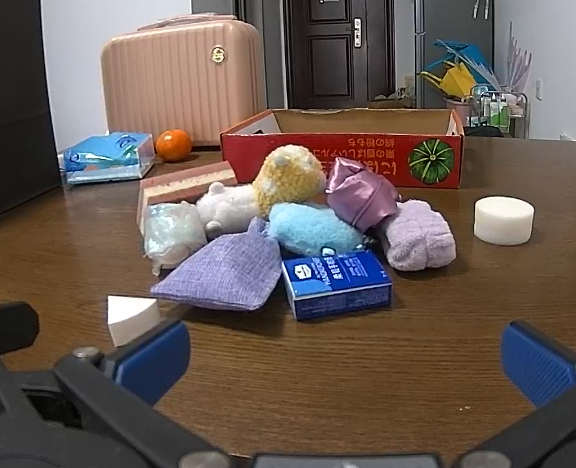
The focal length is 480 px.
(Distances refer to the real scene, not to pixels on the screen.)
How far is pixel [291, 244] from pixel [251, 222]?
Best guess: 5.6 cm.
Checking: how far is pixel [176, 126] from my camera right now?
It's roughly 88.0 cm from the lens.
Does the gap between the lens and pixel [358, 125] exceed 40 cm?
Yep
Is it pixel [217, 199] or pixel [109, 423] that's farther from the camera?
pixel [217, 199]
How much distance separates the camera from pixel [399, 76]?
It's roughly 481.7 cm from the lens.
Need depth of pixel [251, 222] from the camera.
It's roughly 44.3 cm from the lens.
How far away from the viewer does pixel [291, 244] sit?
I'd say 40.5 cm.
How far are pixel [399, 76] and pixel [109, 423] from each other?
About 518.7 cm.
